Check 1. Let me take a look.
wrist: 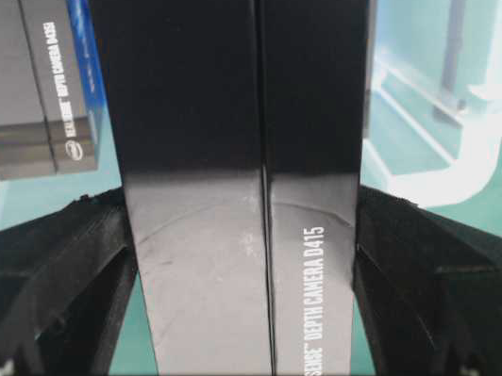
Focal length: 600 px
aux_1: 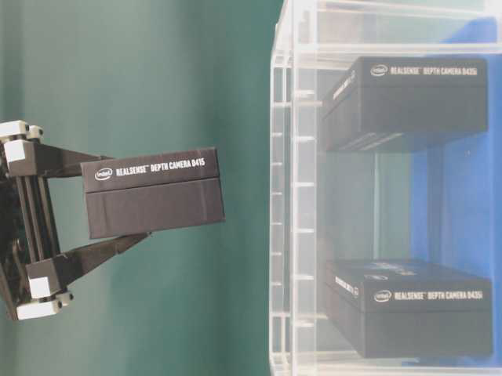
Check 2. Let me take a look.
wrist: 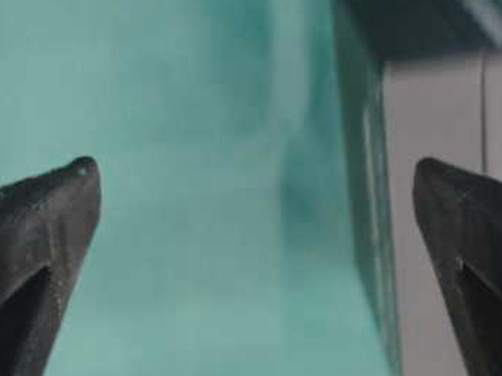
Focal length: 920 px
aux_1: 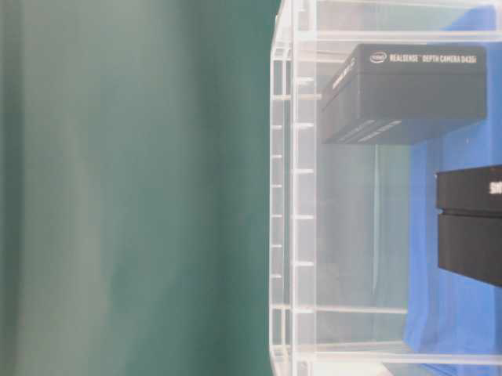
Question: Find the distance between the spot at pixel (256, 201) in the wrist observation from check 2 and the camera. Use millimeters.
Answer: 392 mm

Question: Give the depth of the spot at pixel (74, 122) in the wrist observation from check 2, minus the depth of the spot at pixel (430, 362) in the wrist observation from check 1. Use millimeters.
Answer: 240 mm

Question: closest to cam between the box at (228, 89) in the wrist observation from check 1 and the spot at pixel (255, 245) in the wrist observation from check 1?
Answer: the box at (228, 89) in the wrist observation from check 1

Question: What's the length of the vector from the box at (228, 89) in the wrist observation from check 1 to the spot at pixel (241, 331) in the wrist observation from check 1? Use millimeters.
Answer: 65 mm

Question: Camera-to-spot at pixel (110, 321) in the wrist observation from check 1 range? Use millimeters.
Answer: 138 mm

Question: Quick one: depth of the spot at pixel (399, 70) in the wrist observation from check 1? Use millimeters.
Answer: 395 mm

